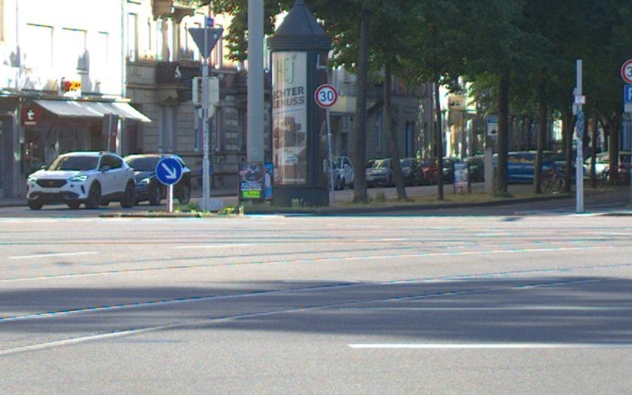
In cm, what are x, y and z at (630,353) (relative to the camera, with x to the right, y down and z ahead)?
(209, 103, 1682)

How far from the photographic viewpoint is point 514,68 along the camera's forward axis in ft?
258

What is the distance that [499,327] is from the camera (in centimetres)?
1888

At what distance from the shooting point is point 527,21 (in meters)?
74.8

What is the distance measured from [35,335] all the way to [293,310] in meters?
3.03

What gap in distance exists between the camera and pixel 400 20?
73773mm

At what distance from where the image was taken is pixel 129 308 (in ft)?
66.8

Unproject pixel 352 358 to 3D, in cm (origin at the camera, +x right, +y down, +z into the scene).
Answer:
(23, 102, 1612)

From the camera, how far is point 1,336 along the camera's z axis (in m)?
17.3

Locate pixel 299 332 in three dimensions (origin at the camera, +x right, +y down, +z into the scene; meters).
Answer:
(-0.12, 0.96, 18.08)

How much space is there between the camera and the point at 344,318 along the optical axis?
19.1 metres

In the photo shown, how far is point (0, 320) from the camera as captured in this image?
744 inches

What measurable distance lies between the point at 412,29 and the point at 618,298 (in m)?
53.0

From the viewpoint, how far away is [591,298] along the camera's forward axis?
21.8 meters
